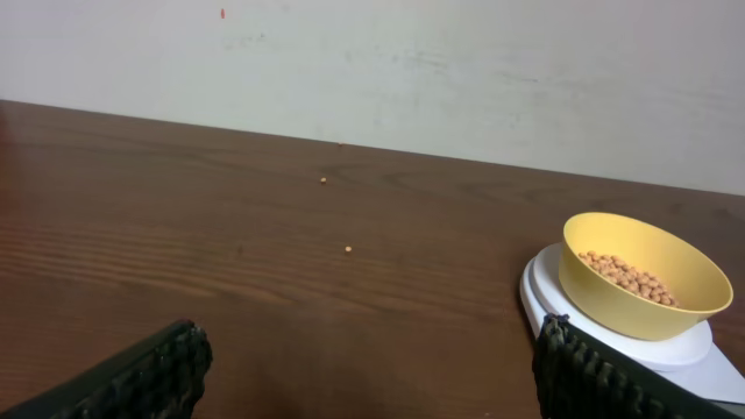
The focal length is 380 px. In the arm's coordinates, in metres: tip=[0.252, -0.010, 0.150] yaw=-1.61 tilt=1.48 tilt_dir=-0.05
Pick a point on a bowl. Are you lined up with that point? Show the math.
Bowl: pixel (617, 305)
Where the gripper would land, going straight down: below the picture
Error right in the picture: about 0.188 m
Error up in the picture: about 0.129 m
Picture right, in the arm's axes = (cos(yaw), sin(yaw)) = (cos(-1.61), sin(-1.61)) = (-0.039, -0.999)
Picture up, in the arm's axes = (-sin(yaw), cos(yaw)) = (0.999, -0.039)
Move = error right * picture right + error up * picture up = 0.188 * (-0.039, -0.999) + 0.129 * (0.999, -0.039) = (0.122, -0.193) m
New position = tip + move = (0.252, -0.010) + (0.122, -0.193) = (0.374, -0.203) m
Length of the move = sqrt(0.122^2 + (-0.193)^2) = 0.228 m
Lined up (within 0.02 m)? 0.228 >= 0.02, so no
